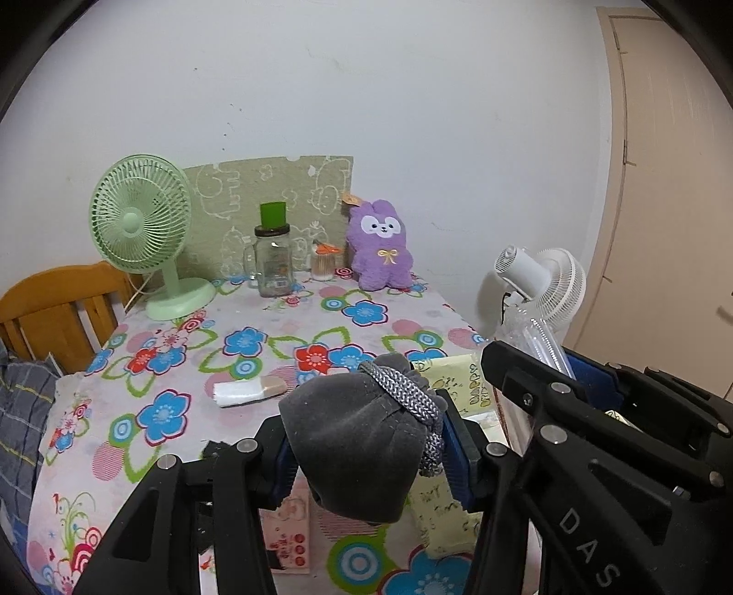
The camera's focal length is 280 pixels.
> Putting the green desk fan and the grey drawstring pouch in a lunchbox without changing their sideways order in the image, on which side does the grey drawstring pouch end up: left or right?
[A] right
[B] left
A
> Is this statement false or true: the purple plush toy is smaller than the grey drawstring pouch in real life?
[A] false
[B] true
A
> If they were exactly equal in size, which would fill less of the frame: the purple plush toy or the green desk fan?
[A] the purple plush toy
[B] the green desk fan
A
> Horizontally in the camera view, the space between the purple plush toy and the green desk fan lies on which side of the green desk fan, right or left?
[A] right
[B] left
A
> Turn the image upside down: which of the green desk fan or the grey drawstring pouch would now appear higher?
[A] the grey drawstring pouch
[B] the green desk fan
A
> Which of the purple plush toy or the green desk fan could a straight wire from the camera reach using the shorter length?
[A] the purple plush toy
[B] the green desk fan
B
